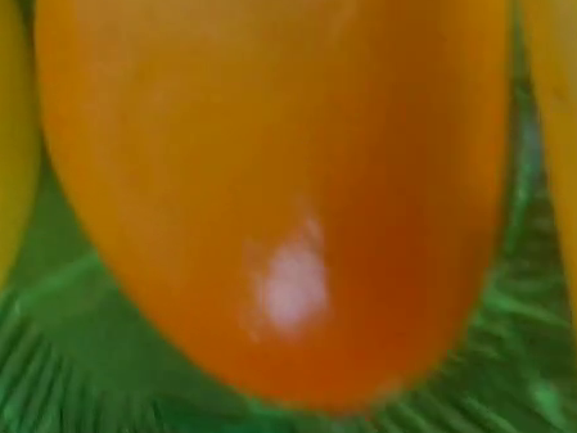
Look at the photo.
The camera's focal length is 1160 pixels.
Check whether the distance from the camera to pixel [451, 402] exceeds 20 in.
a. No b. Yes
a. No
Check whether the distance from the camera to pixel [505, 45] exceeds 10 in.
a. No b. Yes
a. No
Check whether the distance from the camera to pixel [423, 302] exceeds 8 in.
a. No b. Yes
a. No
Check whether the distance from the camera to pixel [179, 278] exceeds 4 in.
a. No b. Yes
b. Yes
Check whether the distance from the camera to pixel [506, 321] exceeds 9.5 in.
a. No b. Yes
a. No
Check whether the distance from the camera to pixel [193, 261] exceeds 3 in.
a. No b. Yes
b. Yes
